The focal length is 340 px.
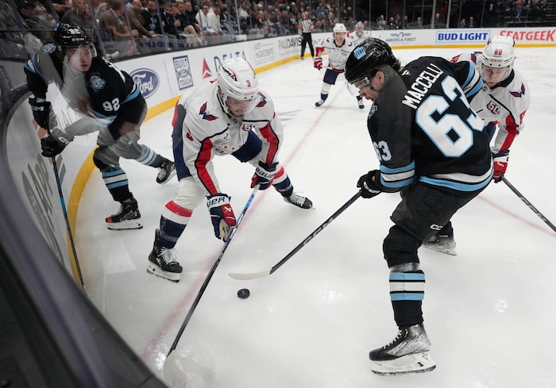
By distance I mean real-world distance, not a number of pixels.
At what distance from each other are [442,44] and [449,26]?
1067 mm

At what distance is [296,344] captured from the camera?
5.03ft

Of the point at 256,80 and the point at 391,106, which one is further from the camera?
the point at 256,80

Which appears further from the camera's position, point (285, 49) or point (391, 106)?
point (285, 49)

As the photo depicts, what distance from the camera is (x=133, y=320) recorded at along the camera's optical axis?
1.67 metres

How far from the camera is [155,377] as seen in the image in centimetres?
41

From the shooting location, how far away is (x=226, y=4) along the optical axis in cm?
877

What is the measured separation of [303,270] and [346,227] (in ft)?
1.80

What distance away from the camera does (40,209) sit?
1.33 meters

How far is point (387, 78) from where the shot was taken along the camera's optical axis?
130 centimetres

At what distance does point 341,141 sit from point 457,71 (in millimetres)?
2085

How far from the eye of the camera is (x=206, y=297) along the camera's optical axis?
71.6 inches

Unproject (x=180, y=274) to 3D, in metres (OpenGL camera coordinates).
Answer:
(-0.57, -0.47, -1.99)

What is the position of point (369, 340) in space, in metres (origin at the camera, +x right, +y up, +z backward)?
(0.41, -0.66, -1.53)

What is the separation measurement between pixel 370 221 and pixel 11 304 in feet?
7.29

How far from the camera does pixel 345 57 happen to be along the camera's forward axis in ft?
17.4

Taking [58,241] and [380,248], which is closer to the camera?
[58,241]

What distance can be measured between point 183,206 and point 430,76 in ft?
4.47

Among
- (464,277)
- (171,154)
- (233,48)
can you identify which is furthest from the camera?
(233,48)

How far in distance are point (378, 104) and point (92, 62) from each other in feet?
6.05

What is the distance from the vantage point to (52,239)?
127cm

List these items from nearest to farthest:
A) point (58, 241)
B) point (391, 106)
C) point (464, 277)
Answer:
point (391, 106), point (58, 241), point (464, 277)

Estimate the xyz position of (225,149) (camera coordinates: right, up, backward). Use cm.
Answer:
(-31, 26, -201)
